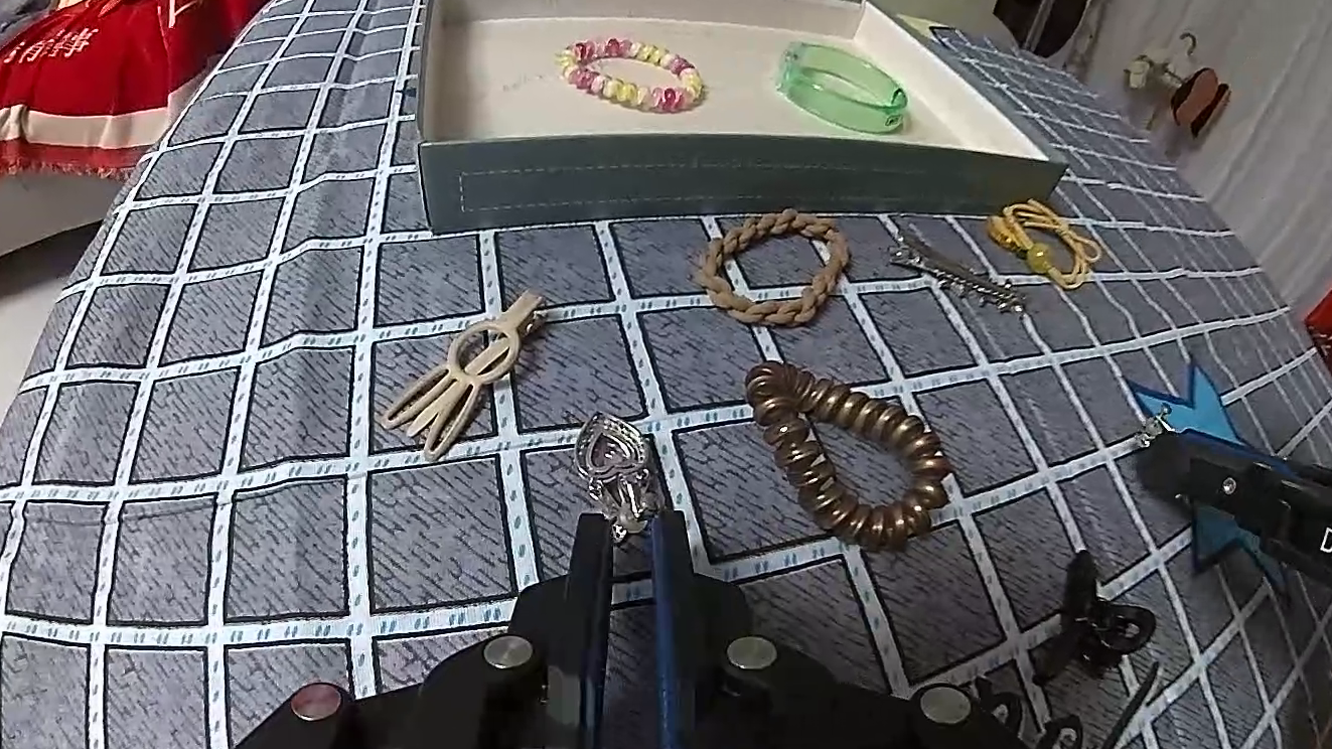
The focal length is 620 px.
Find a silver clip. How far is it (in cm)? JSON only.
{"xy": [612, 453], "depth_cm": 15.3}
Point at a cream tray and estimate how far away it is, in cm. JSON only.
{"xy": [511, 144], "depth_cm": 17.7}
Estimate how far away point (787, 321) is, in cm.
18.6
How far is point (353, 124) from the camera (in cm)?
24.0
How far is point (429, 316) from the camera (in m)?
0.176
